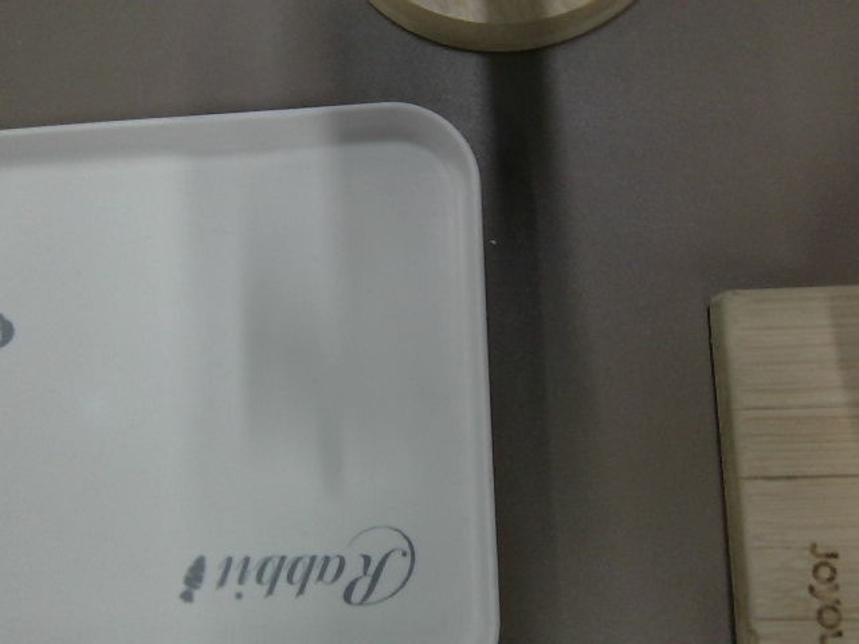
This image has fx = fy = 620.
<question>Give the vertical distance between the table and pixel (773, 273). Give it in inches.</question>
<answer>0.0 inches.</answer>
